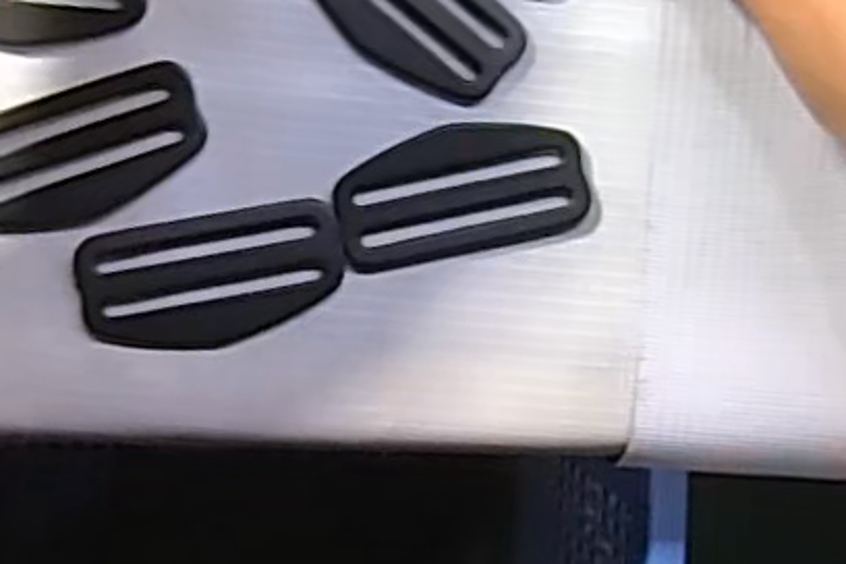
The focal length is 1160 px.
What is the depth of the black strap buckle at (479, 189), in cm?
27.4
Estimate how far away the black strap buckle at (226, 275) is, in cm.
26.8
